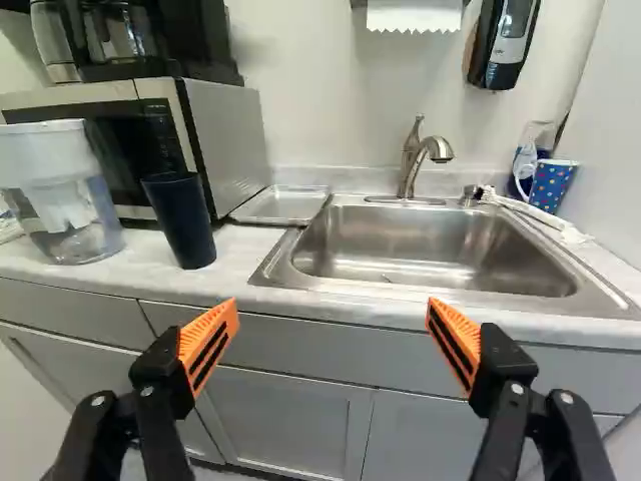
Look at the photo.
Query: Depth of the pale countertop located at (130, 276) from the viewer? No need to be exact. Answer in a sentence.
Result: The scene depth at the pale countertop located at (130, 276) is 43 cm.
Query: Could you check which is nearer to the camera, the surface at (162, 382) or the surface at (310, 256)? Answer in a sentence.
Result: Between the surface at (162, 382) and the surface at (310, 256), the lens is nearest to the surface at (162, 382).
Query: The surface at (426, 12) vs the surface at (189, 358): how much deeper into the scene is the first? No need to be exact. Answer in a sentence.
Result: Along the optical axis, the surface at (426, 12) lies beyond the surface at (189, 358) by 38 cm.
